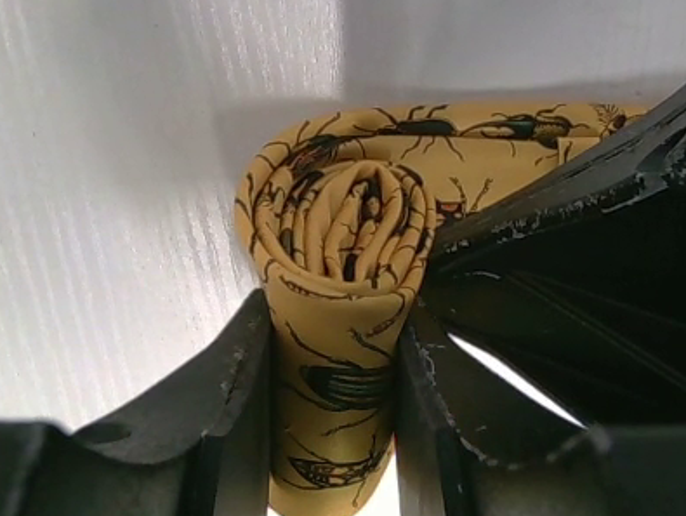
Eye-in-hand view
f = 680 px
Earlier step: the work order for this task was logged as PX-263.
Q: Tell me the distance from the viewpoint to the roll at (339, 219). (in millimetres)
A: 131
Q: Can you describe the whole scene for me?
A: Black gripper jaws are closed around a rolled-up piece of yellowish-tan material printed with dark insects. Part of the material extends away behind the gripper on the right. Everything is set against a pale, whitish surface with a faint streaky grain.
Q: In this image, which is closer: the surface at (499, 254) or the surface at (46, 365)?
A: surface at (499, 254)
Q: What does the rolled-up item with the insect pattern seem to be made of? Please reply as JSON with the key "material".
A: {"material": "fabric"}
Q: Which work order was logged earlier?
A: Work order PX-263
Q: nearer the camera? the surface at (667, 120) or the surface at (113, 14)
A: surface at (667, 120)
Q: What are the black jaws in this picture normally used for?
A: They are normally used for gripping and holding objects.
